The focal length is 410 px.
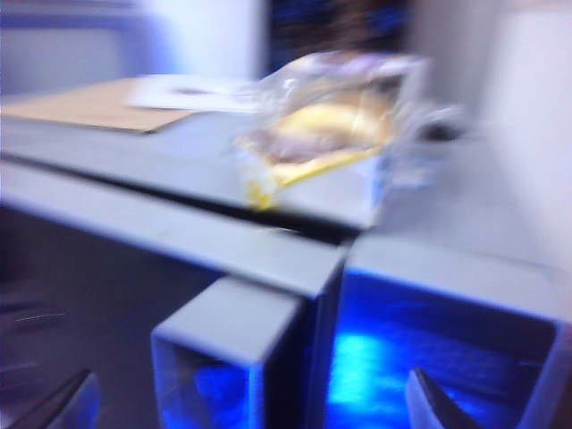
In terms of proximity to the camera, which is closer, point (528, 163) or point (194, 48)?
point (528, 163)

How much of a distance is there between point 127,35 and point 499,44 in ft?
2.00

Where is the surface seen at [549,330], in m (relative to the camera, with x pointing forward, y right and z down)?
(0.139, 0.088, 0.040)

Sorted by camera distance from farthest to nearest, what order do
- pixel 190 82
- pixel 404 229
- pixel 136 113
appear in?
pixel 190 82 → pixel 136 113 → pixel 404 229

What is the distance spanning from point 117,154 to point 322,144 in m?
0.16

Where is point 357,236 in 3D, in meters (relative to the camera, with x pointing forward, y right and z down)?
(0.185, 0.030, 0.011)

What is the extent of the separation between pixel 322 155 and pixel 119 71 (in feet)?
2.28

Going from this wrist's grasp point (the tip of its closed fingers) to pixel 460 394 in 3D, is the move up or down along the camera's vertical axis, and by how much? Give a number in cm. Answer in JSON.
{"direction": "down", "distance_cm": 3.4}

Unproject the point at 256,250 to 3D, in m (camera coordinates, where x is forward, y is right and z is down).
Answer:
(0.171, -0.014, 0.016)

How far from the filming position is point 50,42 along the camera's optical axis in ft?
1.96

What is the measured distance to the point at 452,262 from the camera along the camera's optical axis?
0.17 metres

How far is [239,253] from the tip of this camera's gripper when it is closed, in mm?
78

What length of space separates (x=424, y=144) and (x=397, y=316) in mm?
207

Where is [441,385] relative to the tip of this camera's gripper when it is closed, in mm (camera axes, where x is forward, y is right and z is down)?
(66, 69, 31)

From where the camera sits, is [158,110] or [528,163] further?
[528,163]

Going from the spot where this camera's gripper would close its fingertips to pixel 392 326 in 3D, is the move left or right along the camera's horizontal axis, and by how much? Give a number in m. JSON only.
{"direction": "right", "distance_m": 0.049}

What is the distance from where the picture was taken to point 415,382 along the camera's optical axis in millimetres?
90

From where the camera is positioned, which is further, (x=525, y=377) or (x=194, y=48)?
(x=194, y=48)

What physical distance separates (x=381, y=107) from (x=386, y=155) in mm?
28

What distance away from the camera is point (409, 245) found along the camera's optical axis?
0.590 feet

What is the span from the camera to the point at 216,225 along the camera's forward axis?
0.624 feet

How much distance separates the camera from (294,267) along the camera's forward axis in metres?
0.16

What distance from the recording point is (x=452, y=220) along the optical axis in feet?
0.67

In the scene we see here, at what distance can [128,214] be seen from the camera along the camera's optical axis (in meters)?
0.20

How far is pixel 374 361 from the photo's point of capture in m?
0.17

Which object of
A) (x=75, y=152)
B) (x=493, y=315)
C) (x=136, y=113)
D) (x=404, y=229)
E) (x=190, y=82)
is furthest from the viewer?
(x=190, y=82)

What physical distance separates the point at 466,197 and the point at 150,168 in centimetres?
18.8
